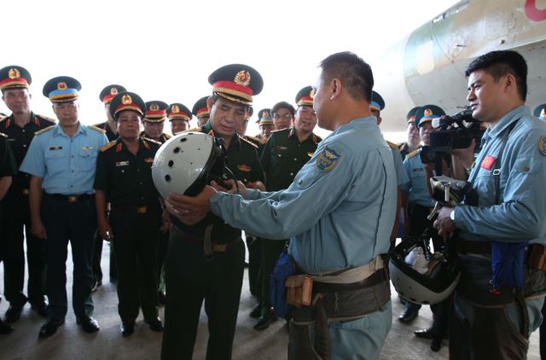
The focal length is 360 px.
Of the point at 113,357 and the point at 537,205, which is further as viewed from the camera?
the point at 113,357

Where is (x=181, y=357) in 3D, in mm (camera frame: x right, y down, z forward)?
(-452, 872, 1759)

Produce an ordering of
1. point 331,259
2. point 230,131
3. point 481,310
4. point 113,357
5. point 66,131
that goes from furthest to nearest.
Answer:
point 66,131 → point 113,357 → point 230,131 → point 481,310 → point 331,259

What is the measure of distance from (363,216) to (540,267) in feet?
2.93

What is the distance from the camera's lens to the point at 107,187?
8.96 ft

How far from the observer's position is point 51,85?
293 centimetres

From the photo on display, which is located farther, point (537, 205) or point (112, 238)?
point (112, 238)

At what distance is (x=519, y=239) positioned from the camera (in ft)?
4.68

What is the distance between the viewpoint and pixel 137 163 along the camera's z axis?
280cm

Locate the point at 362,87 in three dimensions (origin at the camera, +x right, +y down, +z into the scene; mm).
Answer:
(323, -335, 1292)

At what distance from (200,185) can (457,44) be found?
372 centimetres

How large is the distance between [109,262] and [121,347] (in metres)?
1.96

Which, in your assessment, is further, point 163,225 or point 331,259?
point 163,225

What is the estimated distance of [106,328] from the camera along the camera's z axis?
111 inches

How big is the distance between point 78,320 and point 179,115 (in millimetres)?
2603

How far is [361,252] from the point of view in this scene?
1.23m

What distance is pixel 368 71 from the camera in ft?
4.29

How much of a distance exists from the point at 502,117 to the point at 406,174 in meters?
1.61

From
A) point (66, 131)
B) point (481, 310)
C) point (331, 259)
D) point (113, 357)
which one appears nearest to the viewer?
point (331, 259)

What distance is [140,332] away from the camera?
277cm

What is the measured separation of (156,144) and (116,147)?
1.05 feet

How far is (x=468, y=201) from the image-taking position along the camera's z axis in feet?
5.41

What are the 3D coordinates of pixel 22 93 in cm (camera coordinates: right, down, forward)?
(-223, -77, 318)
